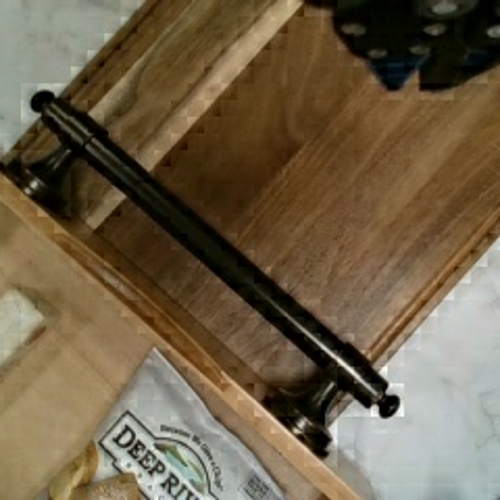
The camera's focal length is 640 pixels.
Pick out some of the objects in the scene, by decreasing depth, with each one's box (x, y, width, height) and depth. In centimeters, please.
- Deep River snack bag: [94, 350, 189, 150], 42.0 cm
- black metal handle: [31, 92, 369, 327], 40.9 cm

